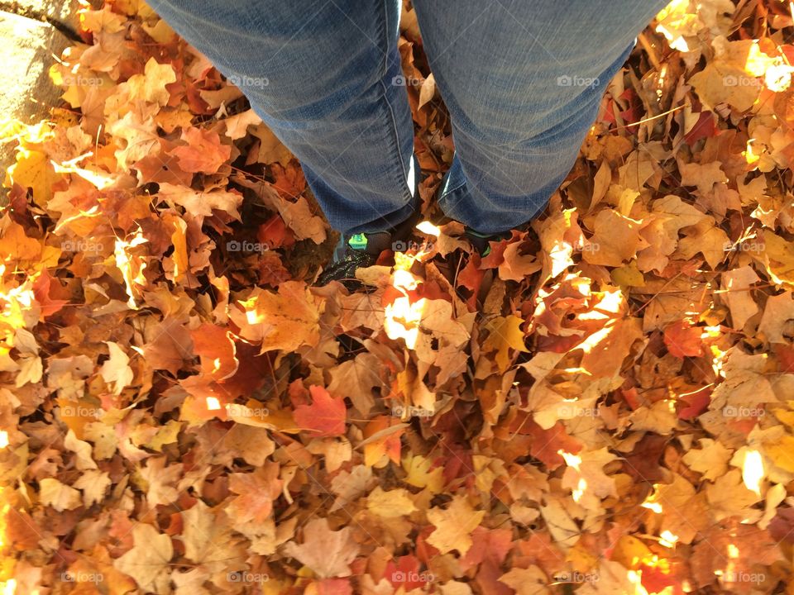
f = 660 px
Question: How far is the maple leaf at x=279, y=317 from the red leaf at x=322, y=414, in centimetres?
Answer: 12.3

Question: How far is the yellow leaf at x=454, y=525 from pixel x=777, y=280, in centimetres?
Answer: 49.7

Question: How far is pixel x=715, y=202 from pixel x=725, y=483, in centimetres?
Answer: 35.2

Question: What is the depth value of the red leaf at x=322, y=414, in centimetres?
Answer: 76.2

